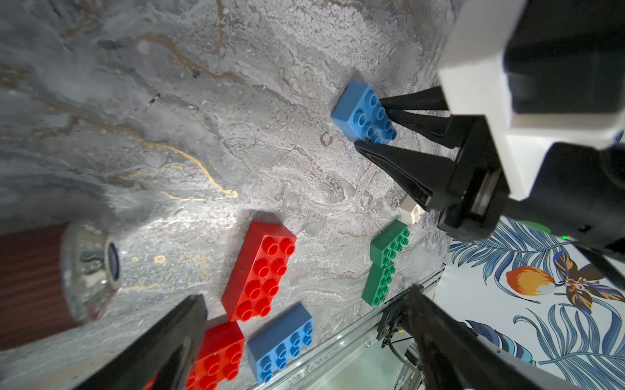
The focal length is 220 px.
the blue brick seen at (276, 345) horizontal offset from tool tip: left: 2.9 centimetres
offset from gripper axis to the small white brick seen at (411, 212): right: 14.4 centimetres; down: 8.0 centimetres
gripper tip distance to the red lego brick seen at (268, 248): 5.7 centimetres
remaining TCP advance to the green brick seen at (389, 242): 16.5 centimetres
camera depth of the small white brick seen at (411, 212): 30.3 centimetres
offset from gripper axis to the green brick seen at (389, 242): right: 10.9 centimetres; down: 10.8 centimetres
